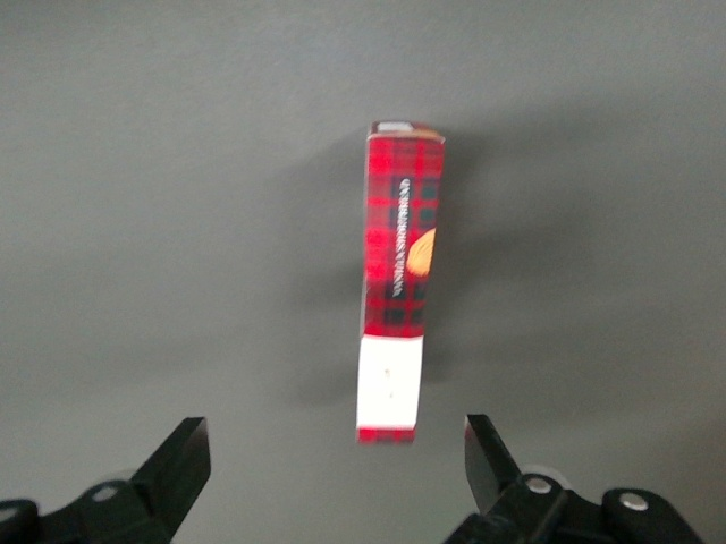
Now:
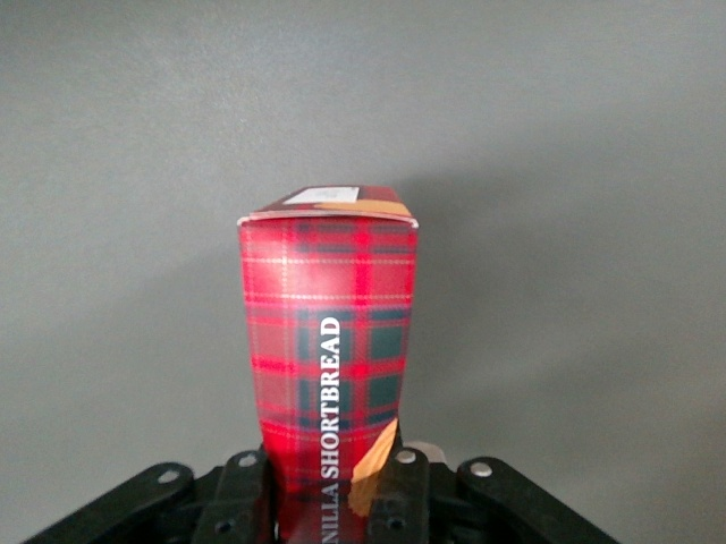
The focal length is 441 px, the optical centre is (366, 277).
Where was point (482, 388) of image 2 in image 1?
[522, 343]
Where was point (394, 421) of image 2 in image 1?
on the gripper
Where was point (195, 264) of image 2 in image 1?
[272, 198]
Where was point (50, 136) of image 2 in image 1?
[151, 62]
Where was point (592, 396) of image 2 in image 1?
[625, 362]
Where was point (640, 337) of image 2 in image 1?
[681, 312]
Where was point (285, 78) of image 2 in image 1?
[379, 24]
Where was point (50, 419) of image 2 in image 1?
[128, 327]
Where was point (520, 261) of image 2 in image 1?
[578, 227]
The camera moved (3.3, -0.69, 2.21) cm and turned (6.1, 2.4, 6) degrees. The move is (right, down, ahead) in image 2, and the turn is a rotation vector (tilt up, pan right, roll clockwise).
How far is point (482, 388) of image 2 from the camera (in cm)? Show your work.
Match in image 1: (522, 343)
Lens distortion: small
Without the rotation = (522, 343) rotated by (-6.1, -2.4, -6) degrees = (513, 375)
Disparity in x = 513 - 482 = 31 px
Pixels from centre = 513 - 366 = 147 px
Depth = (focal length * move right - pixels from centre * move ahead) / disparity = (441 * 3.3 - 147 * 2.21) / 31 = (1455.3 - 324.87) / 31 = 1130.43 / 31 = 36.5 cm
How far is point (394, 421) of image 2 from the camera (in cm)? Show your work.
Match in image 1: it moves with the camera, so can't triangulate
Depth by eye ≈ 11.7 cm
